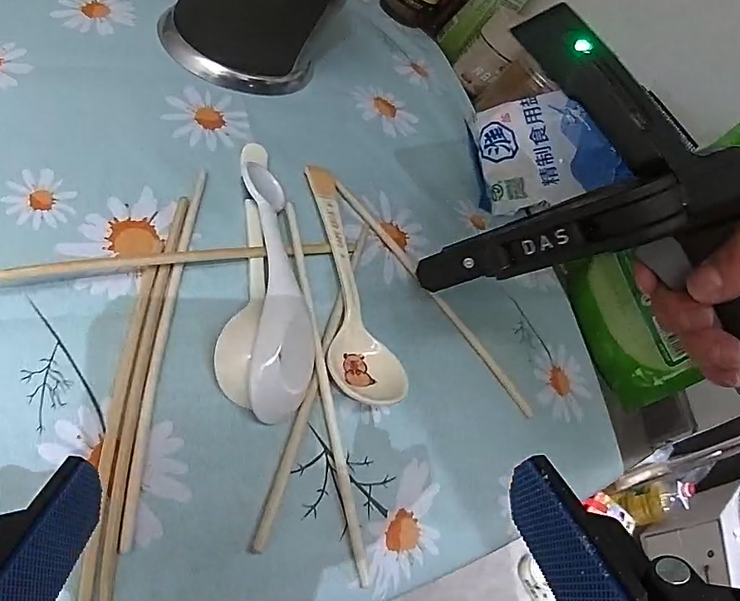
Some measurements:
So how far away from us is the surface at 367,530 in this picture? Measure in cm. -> 21.7 cm
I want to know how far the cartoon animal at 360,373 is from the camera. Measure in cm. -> 25.4 cm
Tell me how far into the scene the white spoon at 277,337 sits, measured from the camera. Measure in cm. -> 21.3 cm
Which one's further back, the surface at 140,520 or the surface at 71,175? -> the surface at 71,175
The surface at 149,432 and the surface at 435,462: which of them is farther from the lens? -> the surface at 435,462
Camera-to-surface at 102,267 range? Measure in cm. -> 20.5 cm
